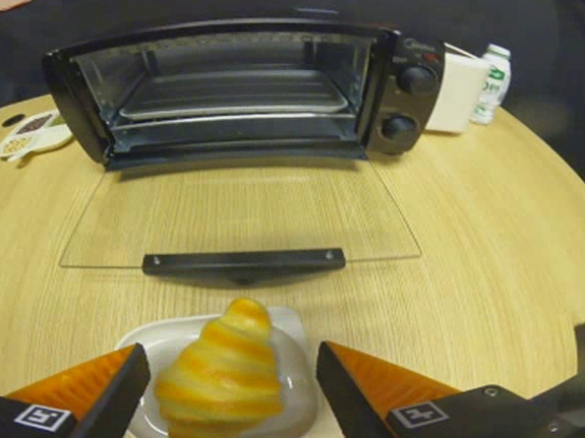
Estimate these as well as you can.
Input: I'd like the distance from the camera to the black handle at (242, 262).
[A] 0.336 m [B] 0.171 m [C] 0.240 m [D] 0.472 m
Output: [C]
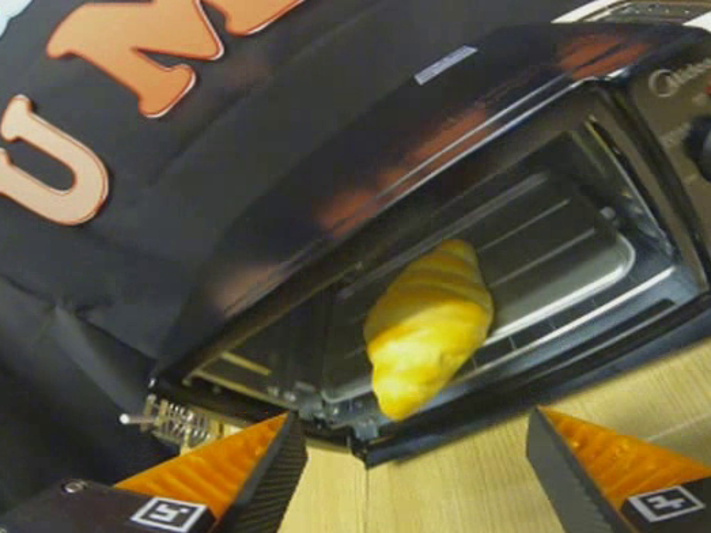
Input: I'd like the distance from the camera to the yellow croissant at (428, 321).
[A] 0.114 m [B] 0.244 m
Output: [B]
